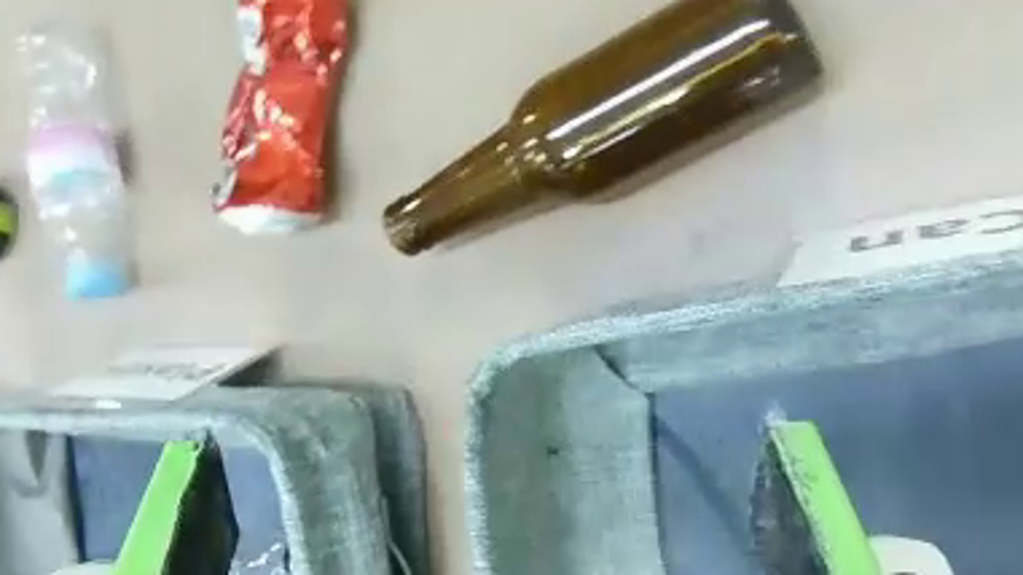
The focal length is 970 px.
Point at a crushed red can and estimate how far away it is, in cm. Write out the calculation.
Position in the image: (294, 20)
Edge pixels: (231, 98), (330, 110)
Size in the image = sqrt((330 - 231)^2 + (110 - 98)^2) = 100 px
True size: about 4.9 cm
Distance from the camera = focal length * true size / size in the image = 970 * 4.9 / 100 = 47.5 cm
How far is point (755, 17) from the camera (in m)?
0.334
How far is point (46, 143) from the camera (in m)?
0.533
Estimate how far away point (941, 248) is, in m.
0.285
